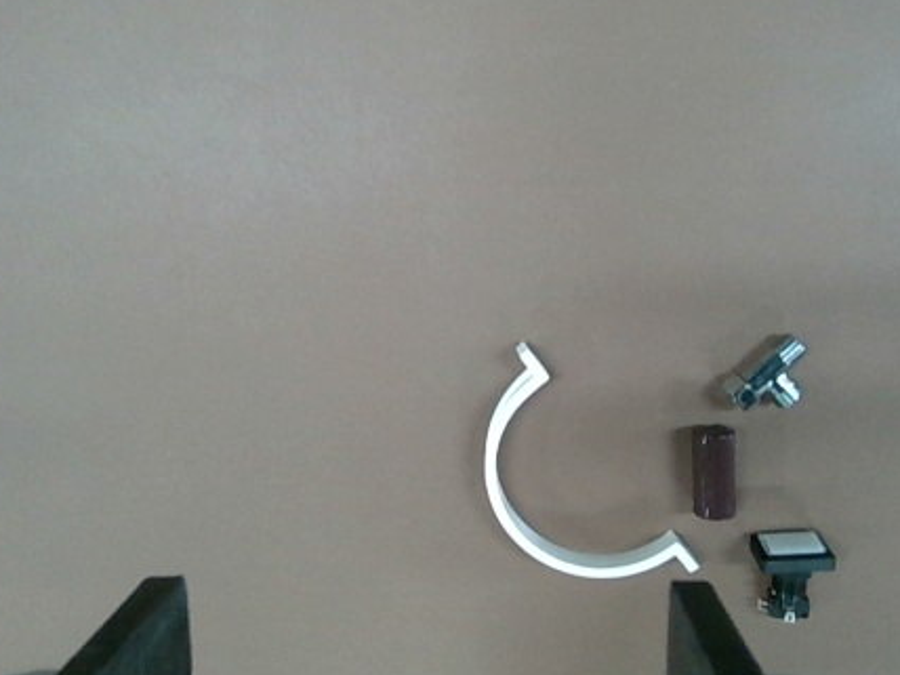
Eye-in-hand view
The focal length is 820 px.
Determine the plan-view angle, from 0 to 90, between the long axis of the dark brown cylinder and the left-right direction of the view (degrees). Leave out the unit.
88

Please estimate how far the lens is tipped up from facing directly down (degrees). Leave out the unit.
11

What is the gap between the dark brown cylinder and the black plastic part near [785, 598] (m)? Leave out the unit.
0.03

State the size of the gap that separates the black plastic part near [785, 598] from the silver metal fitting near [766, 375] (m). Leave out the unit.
0.08

